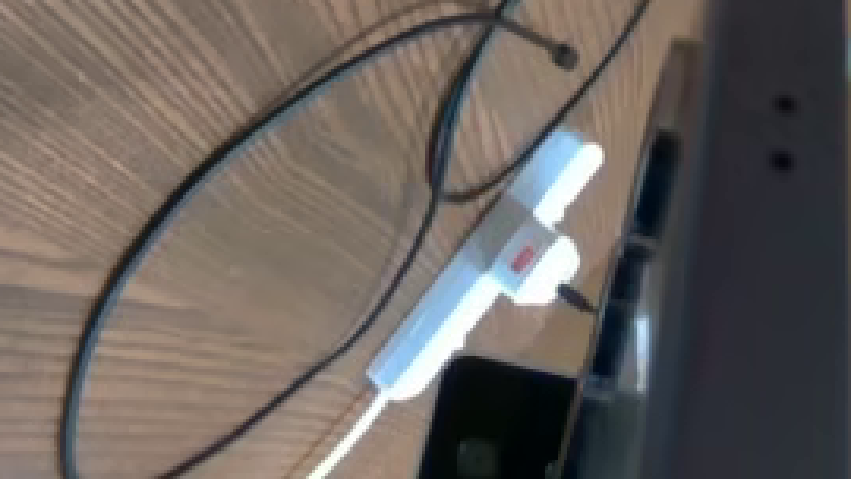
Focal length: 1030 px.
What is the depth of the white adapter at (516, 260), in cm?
67.1
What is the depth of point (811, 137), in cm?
7.6
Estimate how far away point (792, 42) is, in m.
0.085
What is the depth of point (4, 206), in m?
0.289
